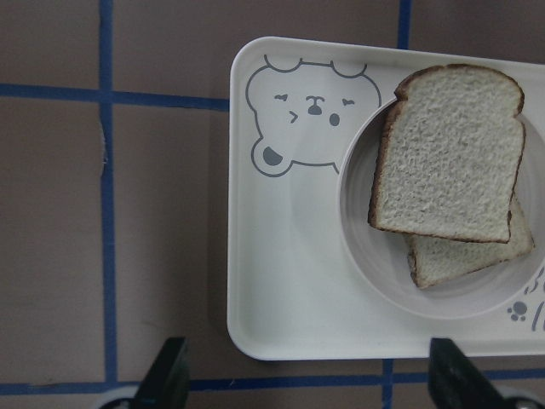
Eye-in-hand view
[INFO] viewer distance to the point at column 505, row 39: 35.3 centimeters
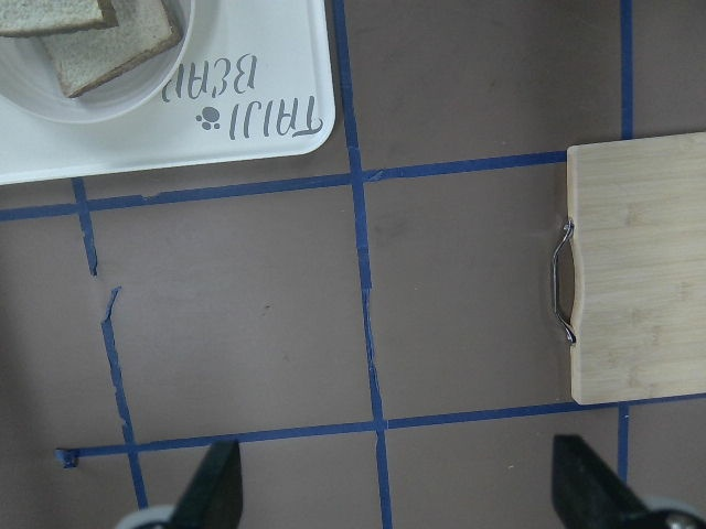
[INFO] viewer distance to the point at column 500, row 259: 46.5 centimeters
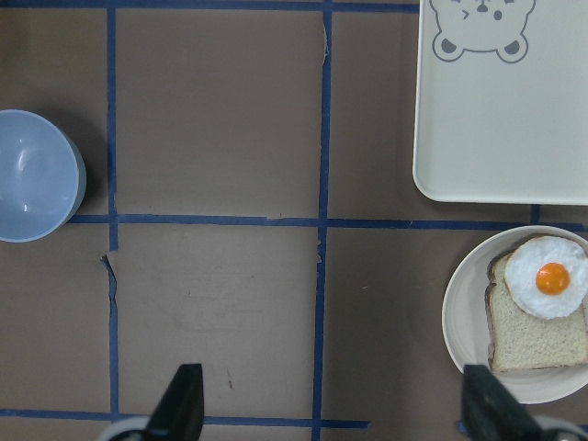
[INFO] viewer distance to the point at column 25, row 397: 50.5 centimeters
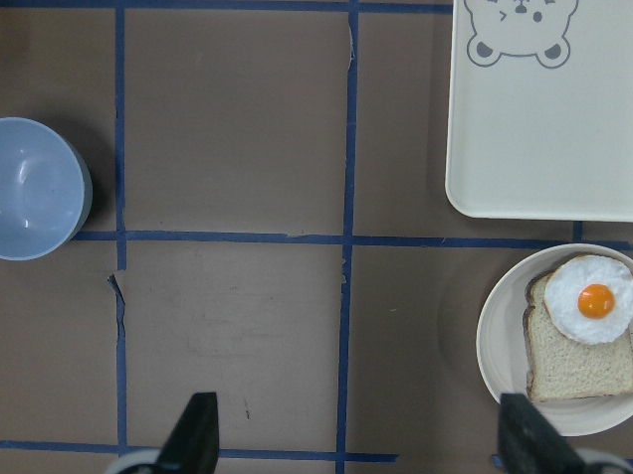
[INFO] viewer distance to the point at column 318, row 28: 47.2 centimeters
